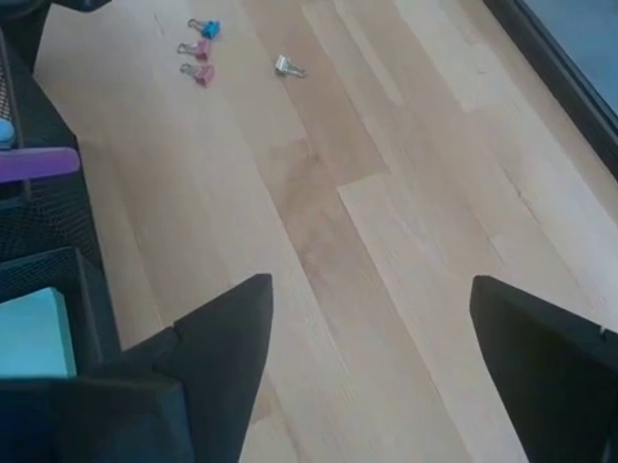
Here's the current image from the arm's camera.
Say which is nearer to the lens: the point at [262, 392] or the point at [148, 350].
point at [148, 350]
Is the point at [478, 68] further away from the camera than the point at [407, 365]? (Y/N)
Y.
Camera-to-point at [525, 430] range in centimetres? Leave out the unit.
8.0
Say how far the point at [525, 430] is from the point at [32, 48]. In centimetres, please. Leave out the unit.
35.1
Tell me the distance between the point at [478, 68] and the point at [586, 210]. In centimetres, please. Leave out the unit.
15.7
